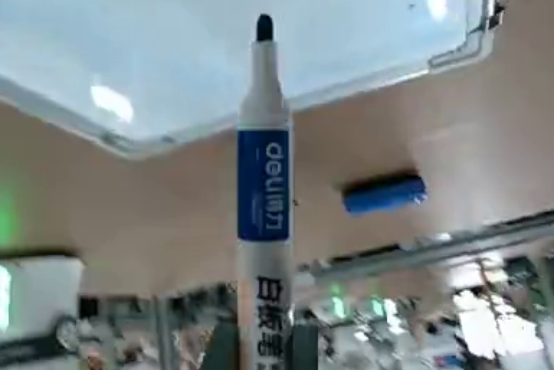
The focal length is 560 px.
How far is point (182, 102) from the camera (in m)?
0.40
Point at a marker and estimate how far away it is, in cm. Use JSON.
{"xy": [264, 123], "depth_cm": 14.1}
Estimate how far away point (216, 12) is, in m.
0.30
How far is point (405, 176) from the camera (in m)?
0.74
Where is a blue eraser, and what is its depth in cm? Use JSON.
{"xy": [392, 193], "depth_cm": 73.7}
